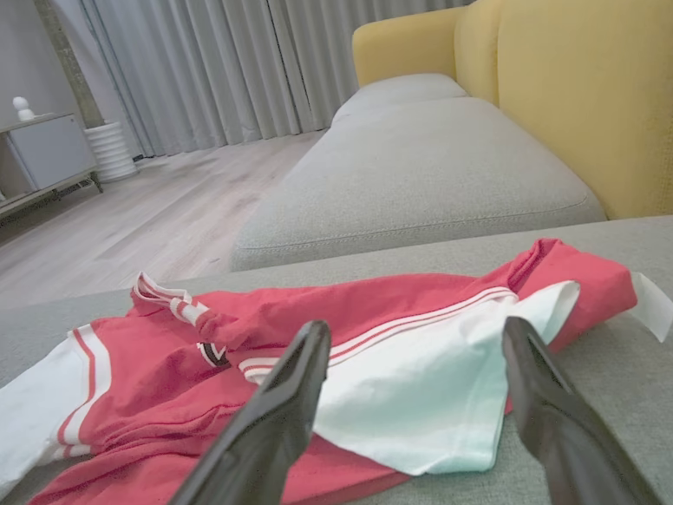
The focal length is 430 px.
I'm trying to figure out if the surface at (114, 182) or the surface at (500, 282) is closer to the camera. Which? Tell me briefly.
That's the surface at (500, 282).
What's the camera depth reading for the surface at (412, 396)? Tell me briefly.
Around 19.3 cm.
Please compute the straight-line distance between the surface at (412, 396) and the surface at (159, 31). Tell me briefly.
Close to 398.6 cm.
I'd like the distance from the camera to the surface at (453, 357). Tell me briefly.
It's roughly 19.4 cm from the lens.
The surface at (439, 396) — depth? Tell me briefly.
That's 19.3 cm.
Of the two, the surface at (81, 197) and the surface at (159, 31), which one is farther back? Tell me briefly.
It's the surface at (159, 31).
I'm wondering how far the surface at (439, 396) is from the surface at (453, 357). Tell me briefly.
Just about 2.0 cm.
